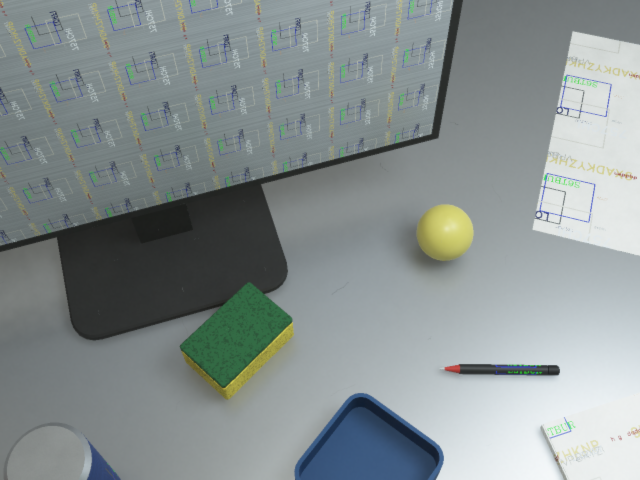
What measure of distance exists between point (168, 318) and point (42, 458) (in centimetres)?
21.4

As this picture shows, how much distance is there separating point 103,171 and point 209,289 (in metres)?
0.17

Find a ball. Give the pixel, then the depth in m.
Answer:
[444,232], 0.792 m

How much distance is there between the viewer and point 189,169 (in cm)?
74.5

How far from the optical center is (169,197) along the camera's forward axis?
77.1 cm

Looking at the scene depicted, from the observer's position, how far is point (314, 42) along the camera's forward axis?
656 millimetres

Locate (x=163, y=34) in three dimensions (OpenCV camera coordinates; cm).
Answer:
(-11.6, -15.2, 60.2)

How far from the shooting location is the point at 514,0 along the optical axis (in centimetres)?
102.6

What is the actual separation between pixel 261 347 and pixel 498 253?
26.8 cm

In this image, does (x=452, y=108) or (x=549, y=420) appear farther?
(x=452, y=108)

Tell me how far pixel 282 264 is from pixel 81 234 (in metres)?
0.21

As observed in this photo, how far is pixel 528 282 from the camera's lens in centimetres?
82.1

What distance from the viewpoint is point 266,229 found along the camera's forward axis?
846 mm

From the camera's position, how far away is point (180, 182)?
757 millimetres

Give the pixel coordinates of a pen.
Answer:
(504, 369)

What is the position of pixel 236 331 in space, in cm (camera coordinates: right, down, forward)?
(-7.8, 8.5, 75.7)

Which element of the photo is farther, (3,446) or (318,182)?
(318,182)

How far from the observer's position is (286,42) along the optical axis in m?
0.65
